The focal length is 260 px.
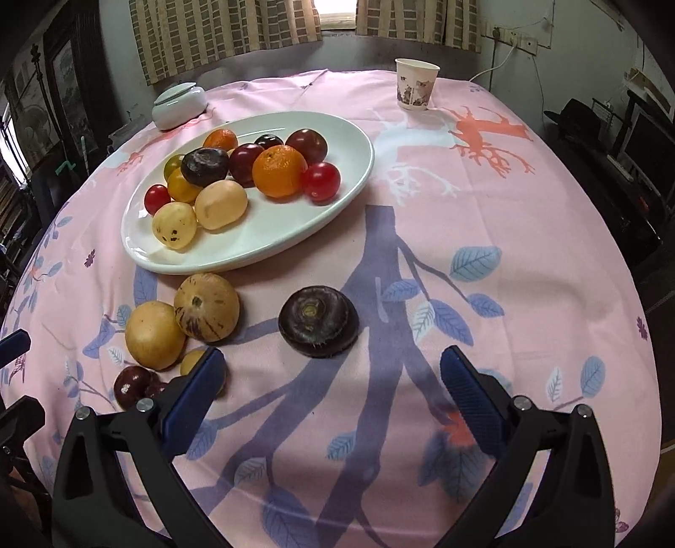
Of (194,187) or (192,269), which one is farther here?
(194,187)

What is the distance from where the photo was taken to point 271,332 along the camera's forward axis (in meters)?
0.153

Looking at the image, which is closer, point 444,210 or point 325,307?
point 325,307

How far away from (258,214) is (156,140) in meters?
0.450

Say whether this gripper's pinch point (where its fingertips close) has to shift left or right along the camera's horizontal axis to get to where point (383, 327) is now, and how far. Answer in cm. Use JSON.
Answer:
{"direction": "right", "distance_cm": 2.7}

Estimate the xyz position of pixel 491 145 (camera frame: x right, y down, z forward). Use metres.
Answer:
(0.201, -0.166, 0.256)

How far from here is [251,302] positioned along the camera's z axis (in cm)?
16.6

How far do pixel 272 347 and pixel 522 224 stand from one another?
0.716ft

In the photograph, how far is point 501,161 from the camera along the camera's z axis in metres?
0.235

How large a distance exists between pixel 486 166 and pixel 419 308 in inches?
7.69

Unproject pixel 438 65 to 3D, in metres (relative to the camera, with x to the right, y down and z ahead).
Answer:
(0.432, -0.865, 0.743)

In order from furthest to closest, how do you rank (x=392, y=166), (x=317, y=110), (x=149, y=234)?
(x=317, y=110), (x=392, y=166), (x=149, y=234)

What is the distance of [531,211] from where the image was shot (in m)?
0.185

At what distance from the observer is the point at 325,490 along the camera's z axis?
0.319ft

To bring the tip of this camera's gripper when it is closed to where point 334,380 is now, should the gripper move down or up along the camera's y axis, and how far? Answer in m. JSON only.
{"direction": "down", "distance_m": 0.020}

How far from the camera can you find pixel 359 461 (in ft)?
0.344

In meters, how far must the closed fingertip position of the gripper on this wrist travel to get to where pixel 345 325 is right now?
0.012

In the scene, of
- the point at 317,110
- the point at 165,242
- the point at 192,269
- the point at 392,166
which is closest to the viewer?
the point at 192,269

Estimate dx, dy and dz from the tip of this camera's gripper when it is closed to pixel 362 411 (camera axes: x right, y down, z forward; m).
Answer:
(0.013, 0.034, -0.008)

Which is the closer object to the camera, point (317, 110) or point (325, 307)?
point (325, 307)

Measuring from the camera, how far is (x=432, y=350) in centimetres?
13.6

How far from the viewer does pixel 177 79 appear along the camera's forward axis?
0.863m

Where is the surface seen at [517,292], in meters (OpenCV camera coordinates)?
(0.127, 0.012, 0.147)

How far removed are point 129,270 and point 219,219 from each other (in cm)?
11.5

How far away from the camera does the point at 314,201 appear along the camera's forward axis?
0.685ft

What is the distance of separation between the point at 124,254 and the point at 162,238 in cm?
9.0

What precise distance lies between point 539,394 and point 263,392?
16.4cm
